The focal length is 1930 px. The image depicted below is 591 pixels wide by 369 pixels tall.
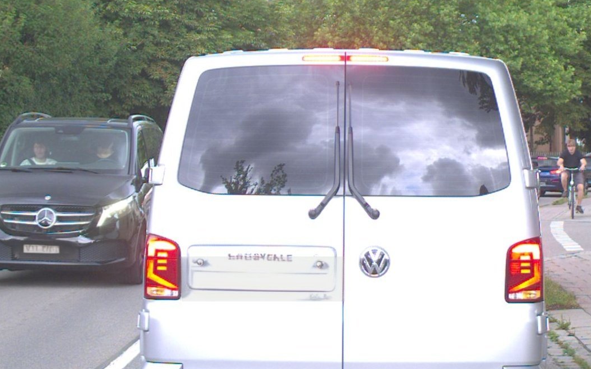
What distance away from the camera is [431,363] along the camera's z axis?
828 cm

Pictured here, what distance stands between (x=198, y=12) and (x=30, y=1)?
1386 centimetres

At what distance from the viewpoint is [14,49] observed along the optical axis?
42.1 meters

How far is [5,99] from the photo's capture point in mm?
42877

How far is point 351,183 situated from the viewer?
8238 millimetres

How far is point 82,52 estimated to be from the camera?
1835 inches

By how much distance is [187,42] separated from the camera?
5590 cm

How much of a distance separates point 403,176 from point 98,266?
13.4 metres

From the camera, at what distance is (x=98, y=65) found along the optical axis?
50874 mm

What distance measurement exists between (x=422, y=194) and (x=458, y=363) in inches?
29.1

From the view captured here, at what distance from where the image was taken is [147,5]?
177 feet

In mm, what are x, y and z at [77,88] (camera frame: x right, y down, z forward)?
(-5611, -2484, 50007)

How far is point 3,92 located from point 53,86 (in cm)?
320

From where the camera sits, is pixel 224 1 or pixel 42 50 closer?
pixel 42 50

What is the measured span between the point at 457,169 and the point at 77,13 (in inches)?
1410

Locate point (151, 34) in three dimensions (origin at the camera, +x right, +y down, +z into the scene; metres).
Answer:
(-4.01, -4.15, 53.61)

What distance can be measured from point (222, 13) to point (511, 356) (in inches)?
1897

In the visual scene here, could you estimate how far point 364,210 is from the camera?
8307mm

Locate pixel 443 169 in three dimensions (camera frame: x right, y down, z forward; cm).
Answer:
(64, -6, 834)
